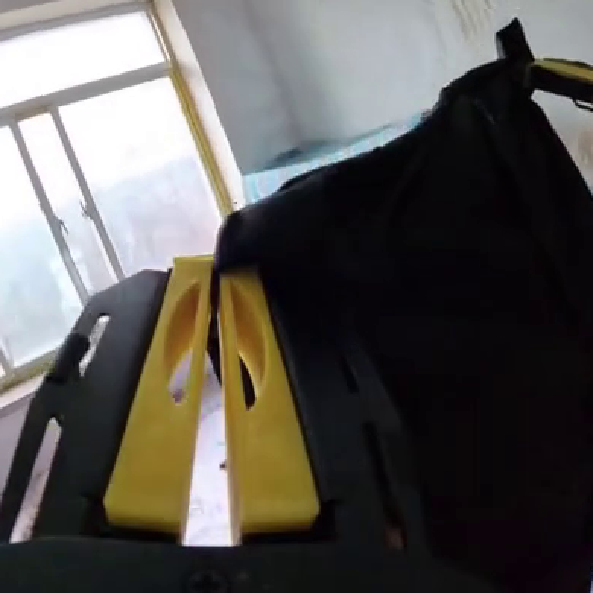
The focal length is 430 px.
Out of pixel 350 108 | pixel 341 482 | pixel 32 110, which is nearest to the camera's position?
pixel 341 482

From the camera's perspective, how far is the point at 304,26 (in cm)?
248.7

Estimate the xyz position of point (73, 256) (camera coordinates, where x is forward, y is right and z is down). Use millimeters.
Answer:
(2253, -1291, -227)

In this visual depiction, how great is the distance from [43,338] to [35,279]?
356mm

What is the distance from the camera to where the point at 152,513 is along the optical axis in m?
0.061

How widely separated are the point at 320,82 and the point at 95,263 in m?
1.873

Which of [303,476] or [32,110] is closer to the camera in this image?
[303,476]

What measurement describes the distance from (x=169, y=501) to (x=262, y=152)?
115.45 inches

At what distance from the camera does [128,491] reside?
6.3 cm

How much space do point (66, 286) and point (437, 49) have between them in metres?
2.459

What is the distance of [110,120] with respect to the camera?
231.8 cm

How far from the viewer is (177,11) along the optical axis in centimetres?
231.2

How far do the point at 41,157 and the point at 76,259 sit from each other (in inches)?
25.20

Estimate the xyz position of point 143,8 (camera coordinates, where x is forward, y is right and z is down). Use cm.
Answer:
(235.1, -95.3, -195.5)

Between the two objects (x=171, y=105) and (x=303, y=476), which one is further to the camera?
(x=171, y=105)

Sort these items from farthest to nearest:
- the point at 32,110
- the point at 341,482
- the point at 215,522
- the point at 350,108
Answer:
the point at 350,108 → the point at 32,110 → the point at 215,522 → the point at 341,482

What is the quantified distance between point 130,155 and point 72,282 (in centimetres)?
87.4

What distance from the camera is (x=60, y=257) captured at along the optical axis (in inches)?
86.48

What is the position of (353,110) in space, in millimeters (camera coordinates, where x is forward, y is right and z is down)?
(2573, 396, -1161)

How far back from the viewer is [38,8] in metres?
1.772

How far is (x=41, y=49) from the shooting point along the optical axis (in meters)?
1.964

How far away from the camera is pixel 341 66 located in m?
2.459

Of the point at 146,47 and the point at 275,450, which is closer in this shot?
the point at 275,450
